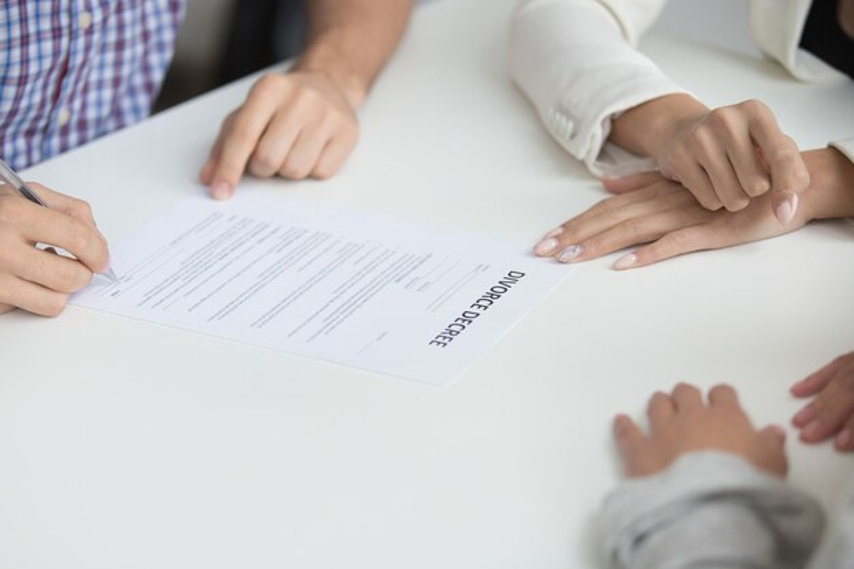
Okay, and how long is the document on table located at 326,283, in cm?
28.5 cm
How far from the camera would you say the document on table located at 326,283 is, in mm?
1235 mm
